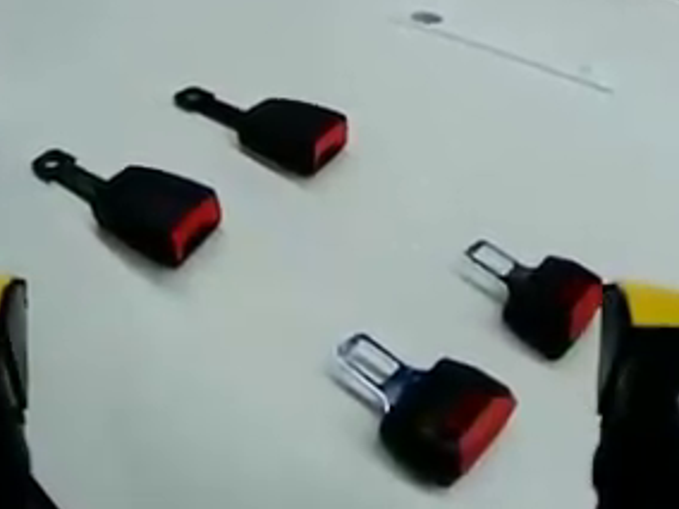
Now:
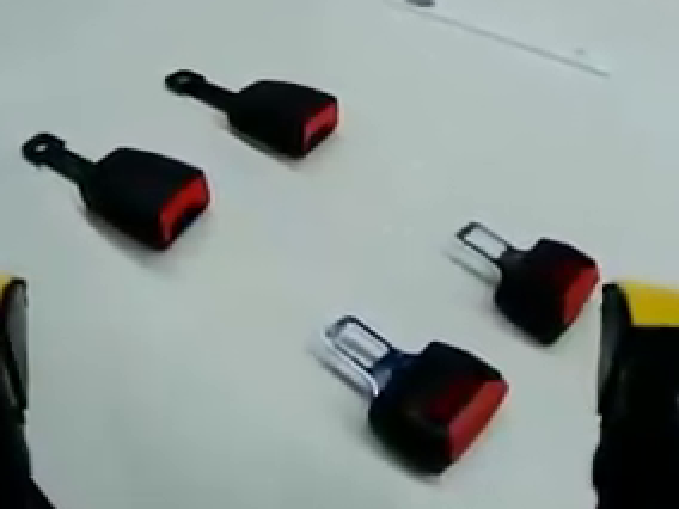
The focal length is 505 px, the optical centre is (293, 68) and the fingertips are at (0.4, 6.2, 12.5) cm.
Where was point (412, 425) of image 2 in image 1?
[423, 440]
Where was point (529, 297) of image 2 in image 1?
[537, 314]
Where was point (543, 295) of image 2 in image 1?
[551, 311]
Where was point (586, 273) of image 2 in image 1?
[593, 290]
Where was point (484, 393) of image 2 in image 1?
[493, 408]
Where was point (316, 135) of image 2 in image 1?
[326, 153]
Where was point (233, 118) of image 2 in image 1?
[243, 136]
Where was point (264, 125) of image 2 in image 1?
[274, 143]
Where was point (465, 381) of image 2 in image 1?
[474, 397]
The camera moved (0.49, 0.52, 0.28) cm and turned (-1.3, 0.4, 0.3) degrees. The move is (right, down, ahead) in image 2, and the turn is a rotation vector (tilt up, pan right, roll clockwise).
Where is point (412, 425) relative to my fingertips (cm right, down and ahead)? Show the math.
Match in image 1: (423, 440)
Lens distortion: too large to triangulate
Depth by eye ≈ 15.9 cm
Right of the camera ≈ 4.7 cm
Down from the camera ≈ 14.2 cm
Offset = (right, down, depth) - fingertips = (4.7, 14.2, 15.9) - (0.4, 6.2, 12.5) = (4.3, 8.0, 3.4) cm
Between the fingers? no
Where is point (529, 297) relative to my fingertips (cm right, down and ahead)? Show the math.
Match in image 1: (537, 314)
Lens distortion: too large to triangulate
Depth by eye ≈ 21.1 cm
Right of the camera ≈ 11.6 cm
Down from the camera ≈ 11.3 cm
Offset = (right, down, depth) - fingertips = (11.6, 11.3, 21.1) - (0.4, 6.2, 12.5) = (11.2, 5.1, 8.6) cm
Between the fingers? no
